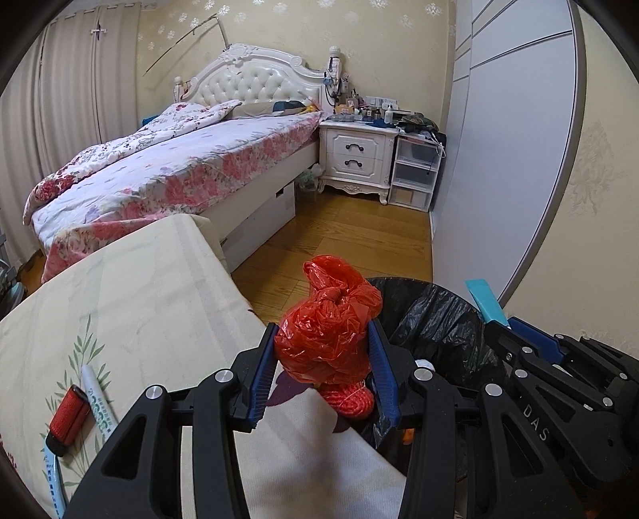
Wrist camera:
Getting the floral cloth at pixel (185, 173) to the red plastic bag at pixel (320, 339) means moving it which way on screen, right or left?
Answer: right
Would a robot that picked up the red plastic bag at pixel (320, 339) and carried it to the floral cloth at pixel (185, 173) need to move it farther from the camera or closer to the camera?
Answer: farther
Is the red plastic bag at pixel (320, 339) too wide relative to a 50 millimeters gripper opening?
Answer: no
